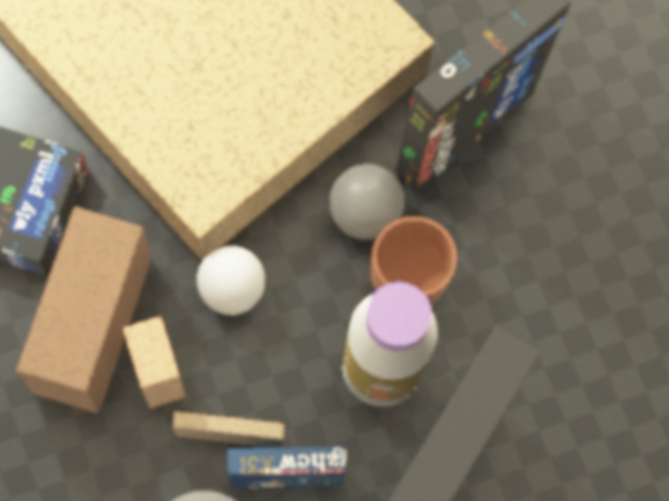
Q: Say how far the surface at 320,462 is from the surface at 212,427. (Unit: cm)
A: 6.2
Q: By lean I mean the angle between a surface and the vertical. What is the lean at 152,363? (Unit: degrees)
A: 90
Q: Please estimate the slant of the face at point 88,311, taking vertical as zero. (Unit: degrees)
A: 90
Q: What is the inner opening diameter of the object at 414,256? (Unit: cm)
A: 4.0
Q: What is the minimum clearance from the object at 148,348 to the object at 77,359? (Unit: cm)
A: 0.7
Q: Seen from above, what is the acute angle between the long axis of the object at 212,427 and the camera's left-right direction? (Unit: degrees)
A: 6
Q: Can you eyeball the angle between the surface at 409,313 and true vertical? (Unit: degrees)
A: 90
